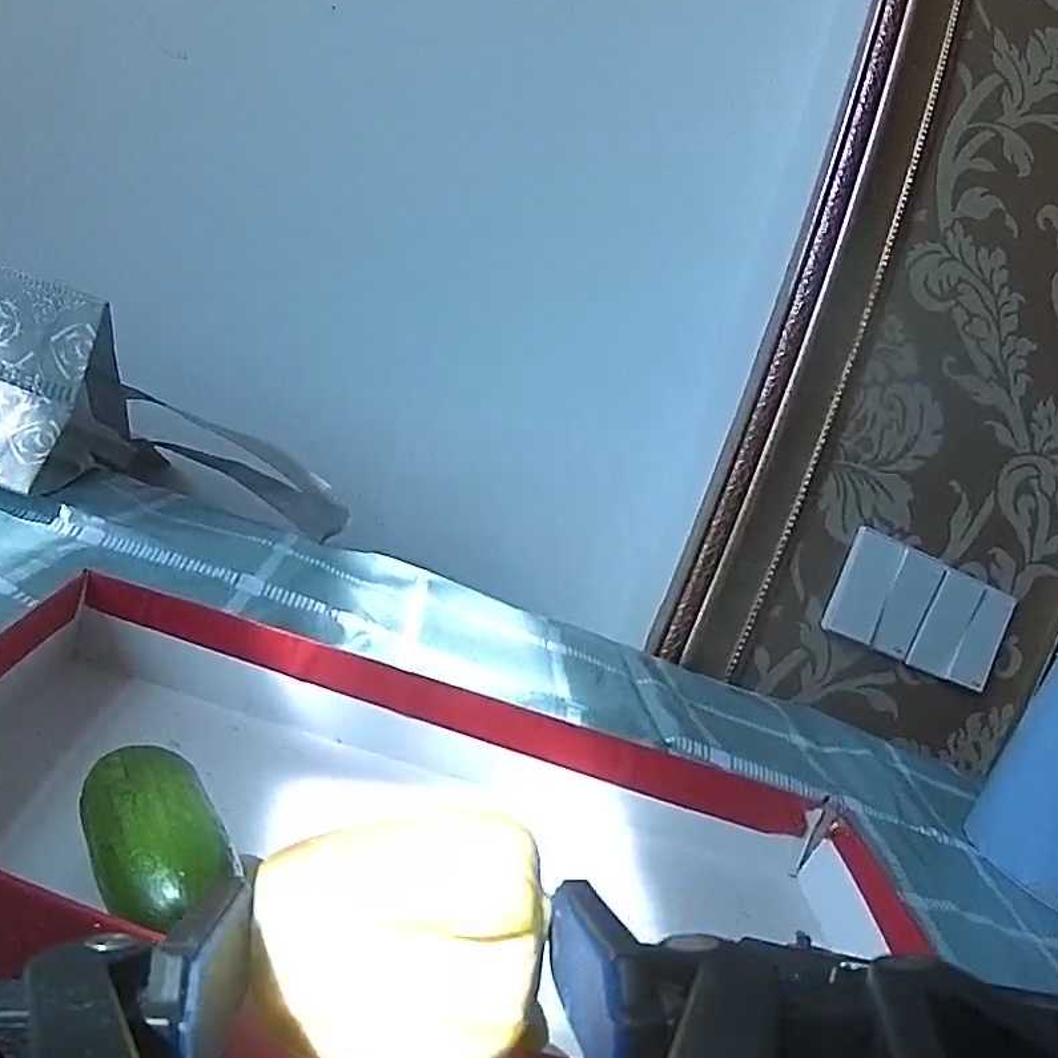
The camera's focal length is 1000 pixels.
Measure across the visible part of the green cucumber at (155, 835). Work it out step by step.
Actual span: about 3.2 cm
Opposite edges: (89, 864), (216, 809)
Apparent span = sqrt((216 - 89)^2 + (864 - 809)^2) = 138 px
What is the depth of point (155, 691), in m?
0.358
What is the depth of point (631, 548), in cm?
76.2
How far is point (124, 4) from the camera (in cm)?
69.9
